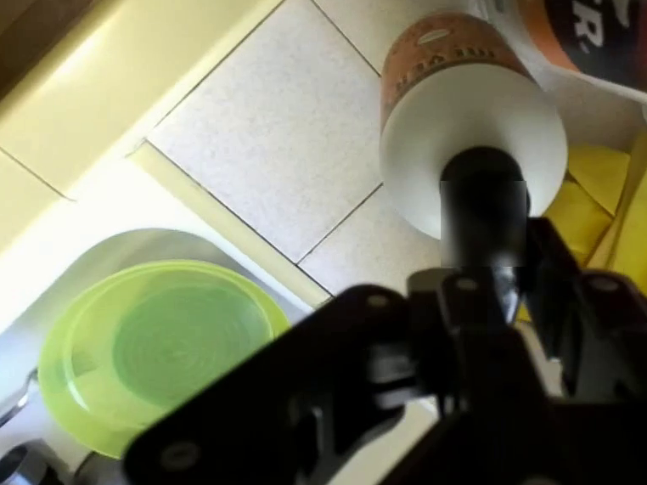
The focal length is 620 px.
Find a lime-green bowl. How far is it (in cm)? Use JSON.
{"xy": [172, 319], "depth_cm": 48.3}
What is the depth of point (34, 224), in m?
0.307
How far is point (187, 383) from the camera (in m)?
0.507
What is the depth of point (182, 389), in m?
0.507
